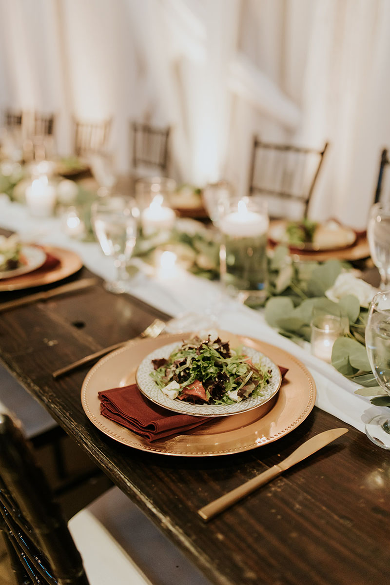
The physical length of the gold charger in background at (213, 429) comes to roughly 32.3 centimetres.
When sizing up the gold knife at (270, 473) and the mixed salad greens at (208, 372), the larger one is the gold knife.
End to end, the burgundy napkin in background at (146, 413) spans about 25.8 centimetres.
The length of the white patterned salad plate at (205, 408) is about 19.8 centimetres.
The photo places the white patterned salad plate at (205, 408) at a depth of 107.3 centimetres.
The depth of the gold knife at (270, 473) is 101.0 centimetres.
